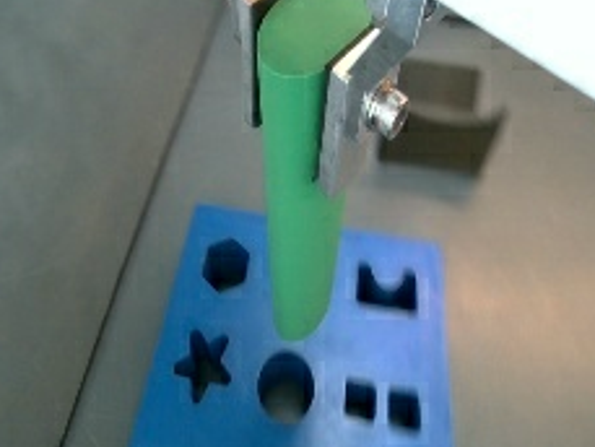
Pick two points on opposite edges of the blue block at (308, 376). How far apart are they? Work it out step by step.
Physical size ≈ 23.0 cm
Endpoints: (149, 376), (448, 376)
Size in pixels = 448 − 149 = 299 px
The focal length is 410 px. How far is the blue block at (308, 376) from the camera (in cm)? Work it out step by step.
Distance = focal length × physical size ÷ size in pixels = 410 × 23.0 ÷ 299 = 31.5 cm
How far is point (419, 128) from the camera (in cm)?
43.5
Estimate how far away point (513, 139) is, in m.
0.488
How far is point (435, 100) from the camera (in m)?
0.504
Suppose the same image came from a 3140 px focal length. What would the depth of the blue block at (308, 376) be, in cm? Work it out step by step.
Distance = focal length × physical size ÷ size in pixels = 3140 × 23.0 ÷ 299 = 241.5 cm
